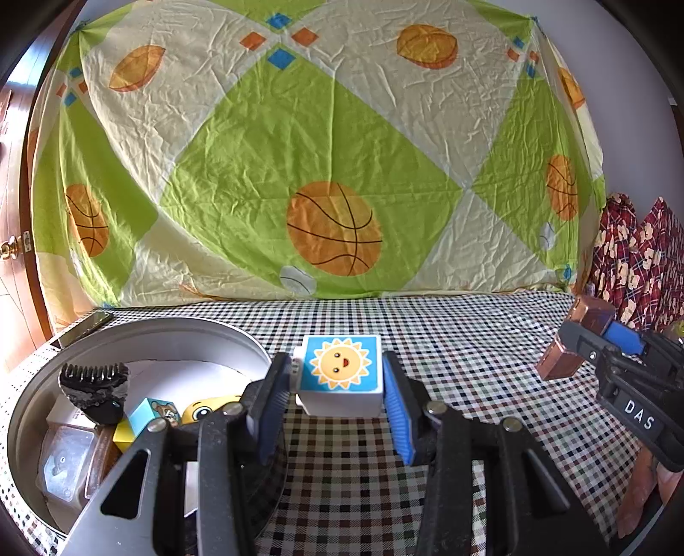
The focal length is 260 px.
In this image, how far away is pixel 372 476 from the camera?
0.514 ft

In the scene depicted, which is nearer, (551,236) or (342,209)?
(342,209)

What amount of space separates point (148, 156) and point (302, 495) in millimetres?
517

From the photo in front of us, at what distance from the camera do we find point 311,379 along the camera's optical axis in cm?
10.9

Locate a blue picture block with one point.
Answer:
(154, 413)

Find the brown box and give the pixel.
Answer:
(561, 363)

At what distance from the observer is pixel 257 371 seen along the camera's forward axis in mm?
232

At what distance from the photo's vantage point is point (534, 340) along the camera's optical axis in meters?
0.313

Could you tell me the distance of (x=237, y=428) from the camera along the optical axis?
0.068 metres

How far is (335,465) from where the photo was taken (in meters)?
0.167

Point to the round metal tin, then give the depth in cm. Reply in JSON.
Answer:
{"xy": [141, 338], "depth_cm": 24.2}

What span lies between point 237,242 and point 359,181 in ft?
0.724

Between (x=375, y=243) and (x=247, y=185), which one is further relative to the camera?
(x=375, y=243)

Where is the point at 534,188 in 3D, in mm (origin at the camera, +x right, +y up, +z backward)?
(425, 222, -404)

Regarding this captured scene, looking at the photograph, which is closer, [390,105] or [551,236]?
[390,105]

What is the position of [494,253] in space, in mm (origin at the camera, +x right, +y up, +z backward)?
(319, 77, -448)

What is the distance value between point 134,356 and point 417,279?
0.464 m

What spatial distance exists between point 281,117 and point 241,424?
41.3 cm

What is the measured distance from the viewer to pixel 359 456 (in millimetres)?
176

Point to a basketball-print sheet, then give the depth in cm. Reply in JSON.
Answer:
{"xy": [334, 150], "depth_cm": 36.2}

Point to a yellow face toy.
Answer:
[205, 409]

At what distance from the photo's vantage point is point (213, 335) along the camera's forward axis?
0.251 m
